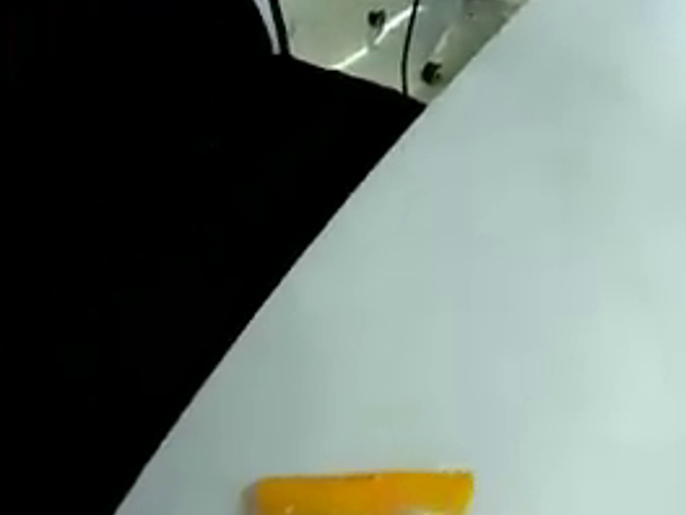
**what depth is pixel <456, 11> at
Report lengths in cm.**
Approximately 161.4 centimetres

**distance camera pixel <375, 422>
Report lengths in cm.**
Approximately 14.6 centimetres

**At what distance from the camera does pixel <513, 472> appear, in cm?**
Approximately 13.8 centimetres

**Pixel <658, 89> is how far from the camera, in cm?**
Approximately 27.1 centimetres

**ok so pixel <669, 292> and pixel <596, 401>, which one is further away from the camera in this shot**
Pixel <669, 292>

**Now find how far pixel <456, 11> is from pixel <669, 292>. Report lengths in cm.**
Approximately 166.2 centimetres

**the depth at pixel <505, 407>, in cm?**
Approximately 15.0 centimetres

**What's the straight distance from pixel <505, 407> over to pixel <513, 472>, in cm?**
Approximately 2.0 centimetres

